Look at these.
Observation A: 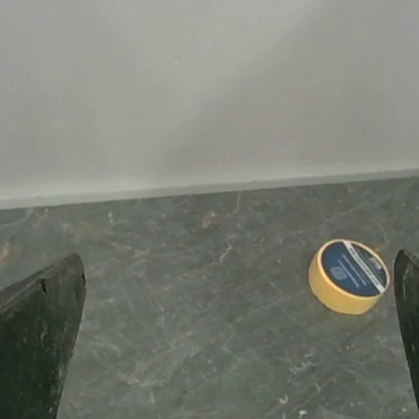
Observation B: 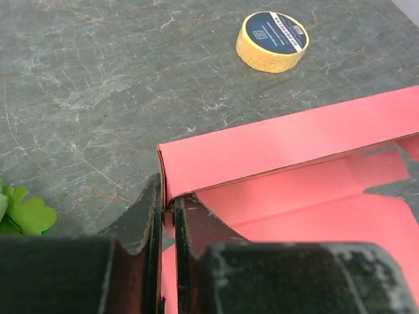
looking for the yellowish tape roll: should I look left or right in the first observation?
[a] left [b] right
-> [b]
